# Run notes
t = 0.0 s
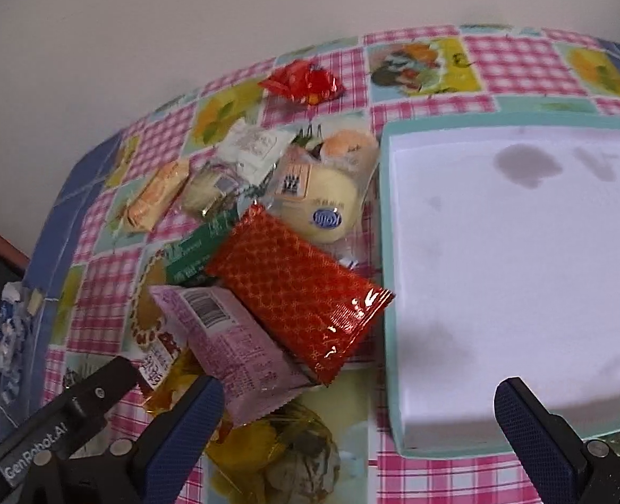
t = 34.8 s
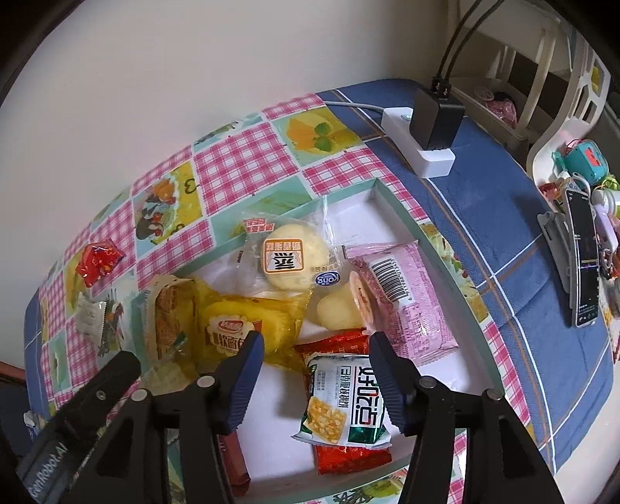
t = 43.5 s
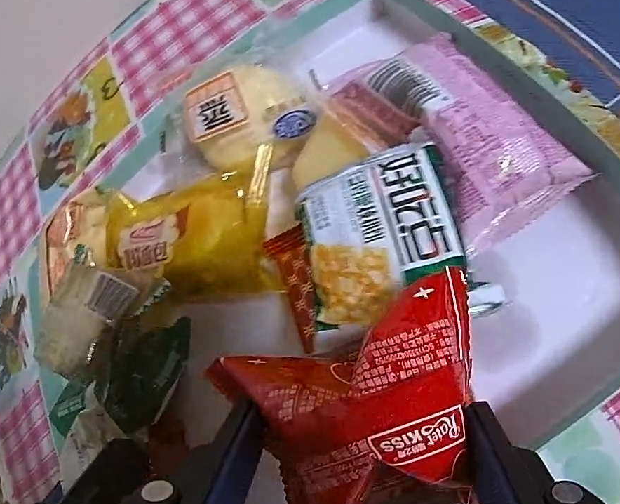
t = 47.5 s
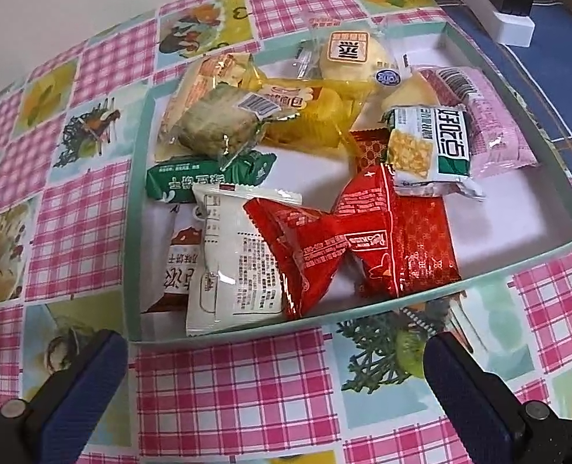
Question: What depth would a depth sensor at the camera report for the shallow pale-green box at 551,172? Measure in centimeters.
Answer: 19.4

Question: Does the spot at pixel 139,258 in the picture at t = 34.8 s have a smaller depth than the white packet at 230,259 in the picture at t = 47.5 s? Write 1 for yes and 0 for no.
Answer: 0

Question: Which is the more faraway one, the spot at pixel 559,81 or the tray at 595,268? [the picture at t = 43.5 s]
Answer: spot at pixel 559,81

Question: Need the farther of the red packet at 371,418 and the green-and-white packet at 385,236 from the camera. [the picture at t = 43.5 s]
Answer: green-and-white packet

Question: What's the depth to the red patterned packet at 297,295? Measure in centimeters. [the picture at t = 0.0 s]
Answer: 18.5

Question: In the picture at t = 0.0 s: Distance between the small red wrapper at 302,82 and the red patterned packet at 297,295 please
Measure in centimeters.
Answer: 22.1

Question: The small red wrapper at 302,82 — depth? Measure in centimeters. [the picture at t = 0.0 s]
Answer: 29.4

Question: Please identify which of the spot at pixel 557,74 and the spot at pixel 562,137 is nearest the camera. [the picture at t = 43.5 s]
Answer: spot at pixel 562,137

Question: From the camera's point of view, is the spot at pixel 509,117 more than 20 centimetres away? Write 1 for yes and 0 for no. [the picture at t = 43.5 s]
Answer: 0

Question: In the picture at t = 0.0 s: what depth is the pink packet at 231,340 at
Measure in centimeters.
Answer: 16.9

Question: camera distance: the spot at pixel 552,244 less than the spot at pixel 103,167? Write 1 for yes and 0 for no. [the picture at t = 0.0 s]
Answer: 1

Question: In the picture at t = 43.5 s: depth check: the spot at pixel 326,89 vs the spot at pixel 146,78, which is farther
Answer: spot at pixel 146,78

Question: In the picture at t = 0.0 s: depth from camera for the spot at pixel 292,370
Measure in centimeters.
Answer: 17.6

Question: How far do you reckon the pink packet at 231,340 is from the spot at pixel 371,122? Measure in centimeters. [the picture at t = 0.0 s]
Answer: 23.3

